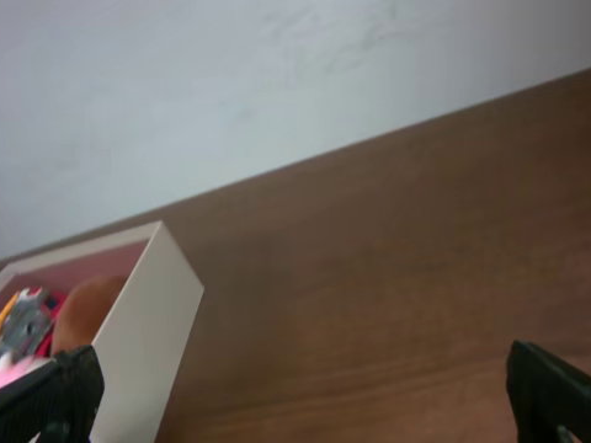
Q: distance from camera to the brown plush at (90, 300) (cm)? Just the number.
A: 32.6
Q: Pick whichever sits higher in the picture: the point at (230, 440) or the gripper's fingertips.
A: the gripper's fingertips
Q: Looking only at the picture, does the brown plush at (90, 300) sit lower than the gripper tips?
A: no
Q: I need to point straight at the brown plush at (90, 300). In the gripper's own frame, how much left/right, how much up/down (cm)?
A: 16.7 left, then 12.4 down
